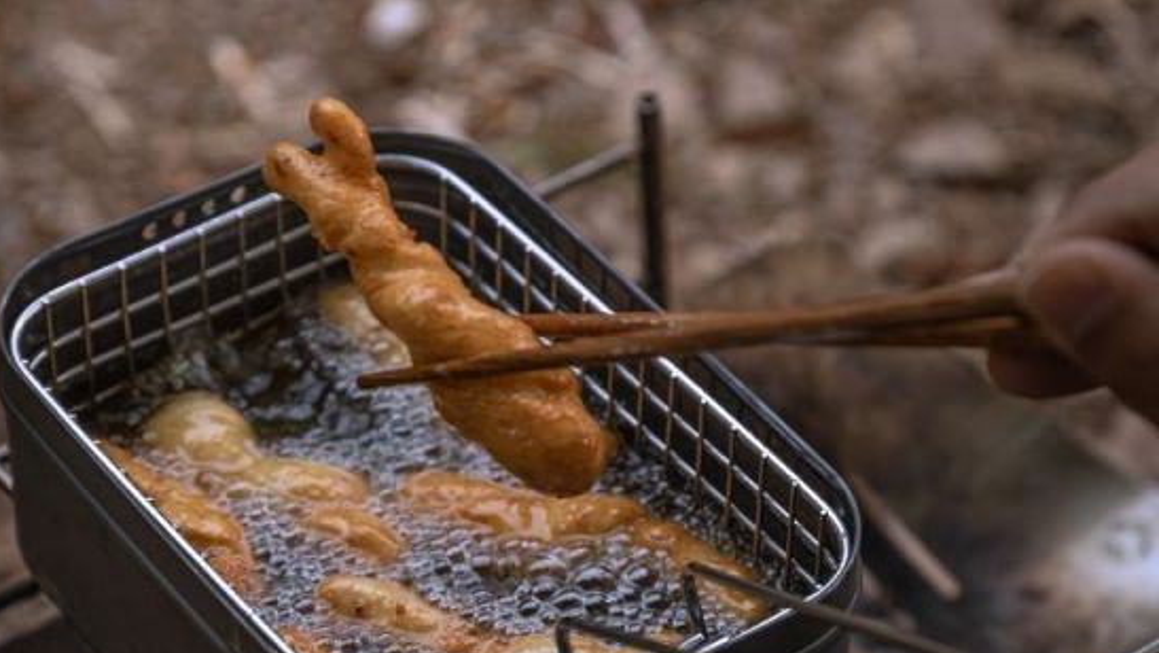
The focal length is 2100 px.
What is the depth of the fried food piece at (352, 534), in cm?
185.1
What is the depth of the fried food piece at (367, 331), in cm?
210.0
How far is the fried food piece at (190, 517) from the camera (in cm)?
181.1
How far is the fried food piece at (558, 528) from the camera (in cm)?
184.2
